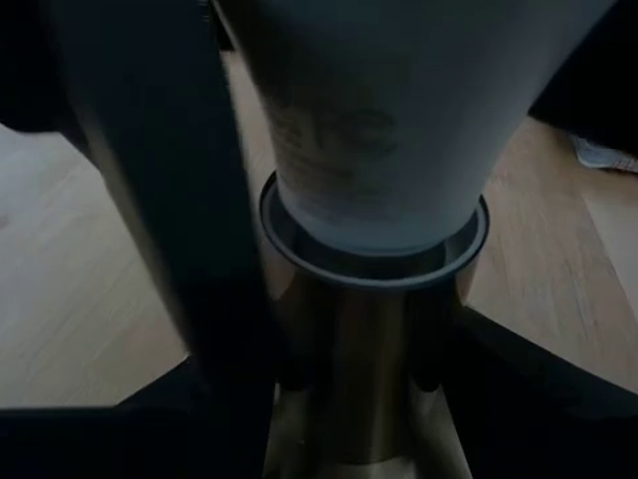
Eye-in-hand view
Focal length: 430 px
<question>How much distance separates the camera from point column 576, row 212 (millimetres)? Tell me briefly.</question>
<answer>174 millimeters.</answer>
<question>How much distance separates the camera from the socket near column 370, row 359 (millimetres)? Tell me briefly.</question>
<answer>78 millimeters.</answer>
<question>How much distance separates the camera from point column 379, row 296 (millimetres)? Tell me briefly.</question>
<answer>68 millimeters.</answer>
